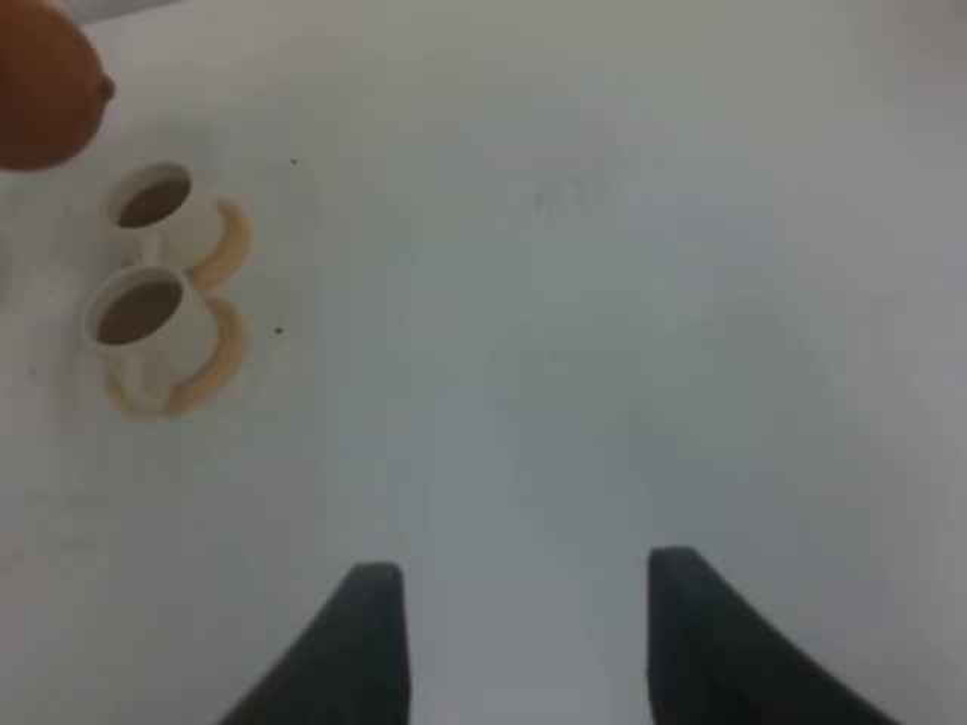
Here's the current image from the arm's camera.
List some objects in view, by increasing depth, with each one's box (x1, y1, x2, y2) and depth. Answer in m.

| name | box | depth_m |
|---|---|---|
| white coffee cup | [82, 266, 219, 411] | 0.457 |
| round wooden coaster | [106, 298, 249, 417] | 0.490 |
| white coffee cup | [101, 162, 225, 269] | 0.498 |
| round wooden coaster | [187, 199, 252, 293] | 0.537 |

